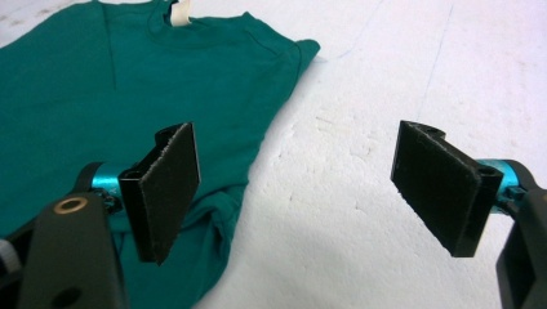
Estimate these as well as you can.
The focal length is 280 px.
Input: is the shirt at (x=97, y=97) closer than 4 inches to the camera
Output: No
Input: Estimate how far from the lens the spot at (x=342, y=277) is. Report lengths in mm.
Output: 137 millimetres
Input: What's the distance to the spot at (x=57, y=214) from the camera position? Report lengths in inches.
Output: 2.5 inches
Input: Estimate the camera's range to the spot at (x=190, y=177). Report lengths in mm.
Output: 102 millimetres
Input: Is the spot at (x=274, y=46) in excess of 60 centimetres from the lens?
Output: No
